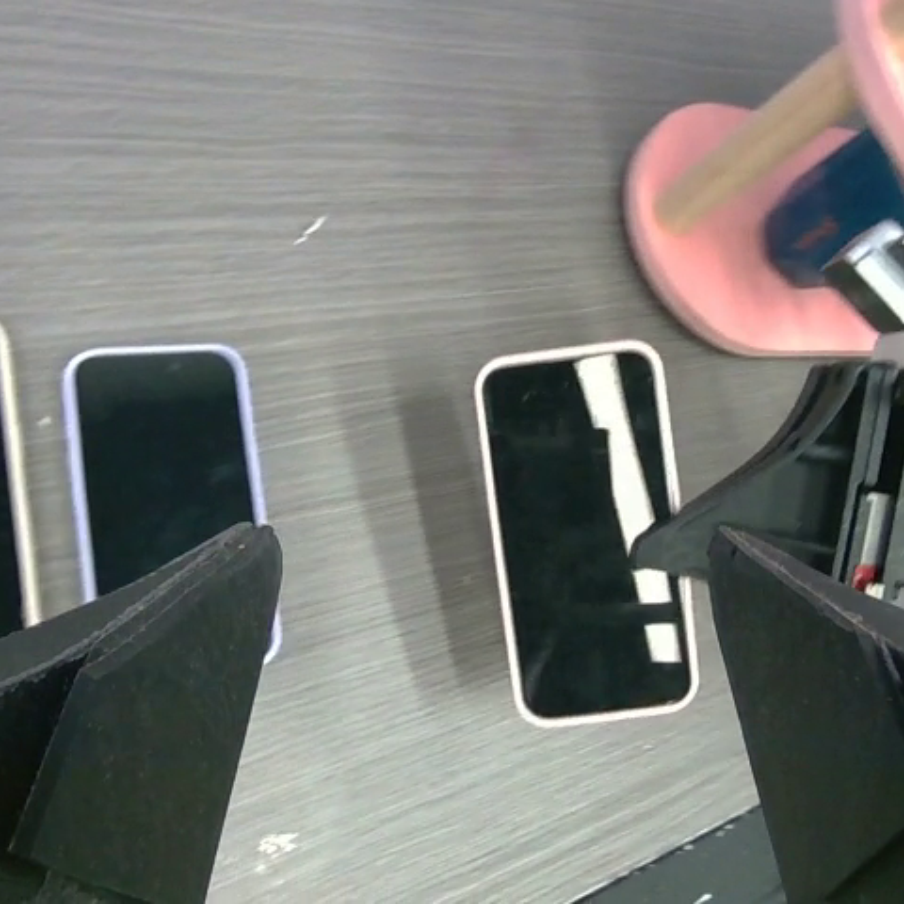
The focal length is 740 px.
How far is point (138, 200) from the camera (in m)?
0.35
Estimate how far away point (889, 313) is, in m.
0.30
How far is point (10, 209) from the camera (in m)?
0.33
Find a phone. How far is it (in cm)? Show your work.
Pixel: (573, 419)
Endpoints: (565, 350), (610, 718)
Apparent size = sqrt((610 - 565)**2 + (718 - 350)**2) = 371 px
Real size ~ 16.4 cm
Distance = focal length * real size / apparent size = 740 * 16.4 / 371 = 32.7 cm
